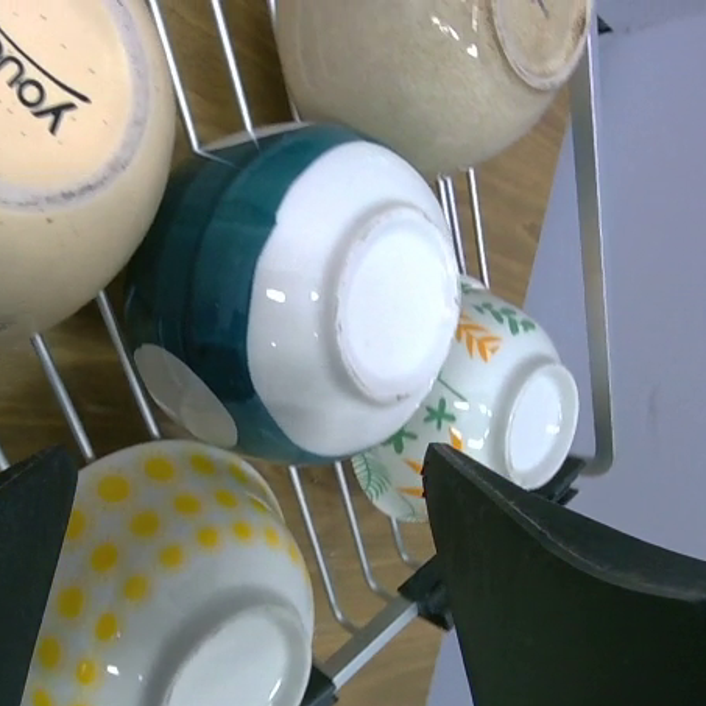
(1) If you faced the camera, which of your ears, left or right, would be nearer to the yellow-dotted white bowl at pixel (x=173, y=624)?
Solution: right
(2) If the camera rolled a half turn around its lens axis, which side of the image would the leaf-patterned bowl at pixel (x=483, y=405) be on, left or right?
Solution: left
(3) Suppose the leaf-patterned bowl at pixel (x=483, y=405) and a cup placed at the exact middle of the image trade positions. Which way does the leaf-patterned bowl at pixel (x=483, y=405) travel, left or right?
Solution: left
